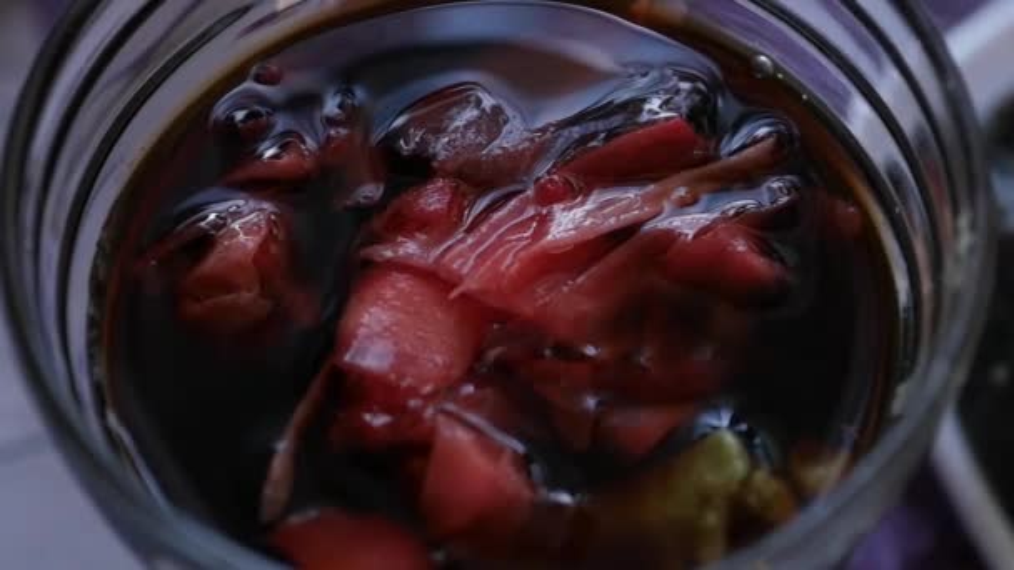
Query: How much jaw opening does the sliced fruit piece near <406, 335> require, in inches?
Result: 0.6 in
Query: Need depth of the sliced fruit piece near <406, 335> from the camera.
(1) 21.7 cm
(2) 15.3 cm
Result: 1
